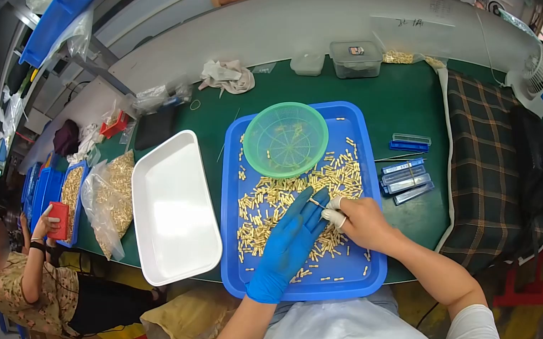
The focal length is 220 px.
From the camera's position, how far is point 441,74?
38.0 centimetres

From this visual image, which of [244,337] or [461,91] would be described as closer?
[244,337]

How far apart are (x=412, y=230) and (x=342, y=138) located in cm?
23.6

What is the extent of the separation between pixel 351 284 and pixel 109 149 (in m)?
0.97

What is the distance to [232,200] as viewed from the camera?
44.0cm

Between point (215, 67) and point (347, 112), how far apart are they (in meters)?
0.38

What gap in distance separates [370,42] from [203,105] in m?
0.50

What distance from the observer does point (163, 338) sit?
0.69m

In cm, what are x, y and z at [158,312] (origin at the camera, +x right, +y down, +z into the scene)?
(-45.8, 55.3, 64.7)

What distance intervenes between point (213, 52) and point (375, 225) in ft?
2.00

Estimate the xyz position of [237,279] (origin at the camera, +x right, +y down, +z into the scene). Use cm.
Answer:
(-6.8, 21.2, 38.4)

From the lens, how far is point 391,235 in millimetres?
280

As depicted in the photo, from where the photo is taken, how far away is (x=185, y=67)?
58.3cm

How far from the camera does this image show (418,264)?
0.27m

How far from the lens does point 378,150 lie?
42.6cm

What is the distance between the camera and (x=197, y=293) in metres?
0.83

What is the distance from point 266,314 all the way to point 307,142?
342mm

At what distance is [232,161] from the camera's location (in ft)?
1.55

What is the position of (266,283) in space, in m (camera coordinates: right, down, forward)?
(-0.008, 0.174, 0.303)
